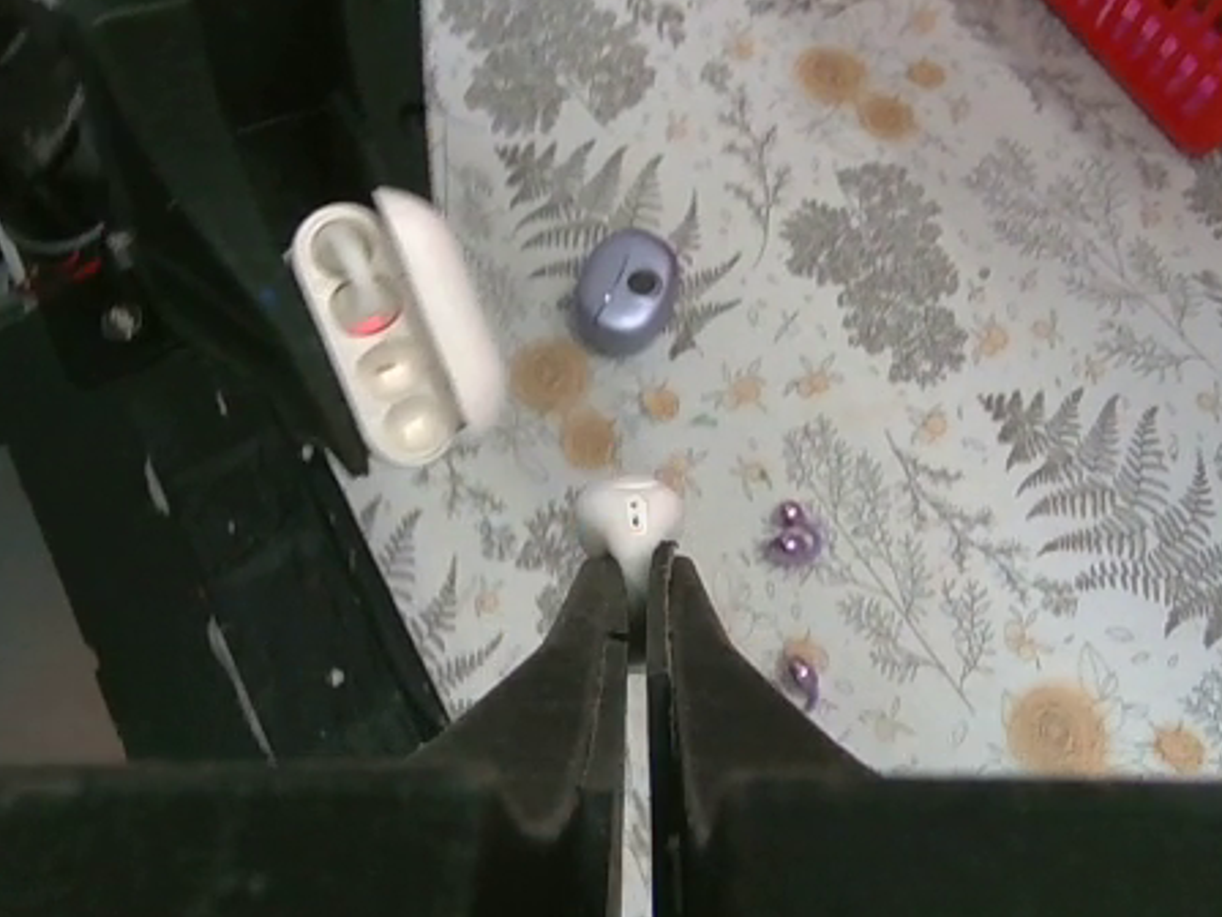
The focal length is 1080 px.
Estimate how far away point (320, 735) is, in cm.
47.6
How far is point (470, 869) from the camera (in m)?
0.037
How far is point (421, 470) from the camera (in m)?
0.516
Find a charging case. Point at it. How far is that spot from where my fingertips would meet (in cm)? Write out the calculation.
Where the fingertips would meet: pixel (642, 576), depth ≈ 14.9 cm
Charging case: pixel (407, 337), depth ≈ 26.4 cm
Forward = object depth - fingertip depth = 26.4 - 14.9 = 11.5 cm
Right of the fingertips ≈ -5.9 cm
Down from the fingertips ≈ -4.4 cm
Distance = √(forward² + right² + down²) = √(11.5² + (-5.9)² + (-4.4)²) = 13.7 cm
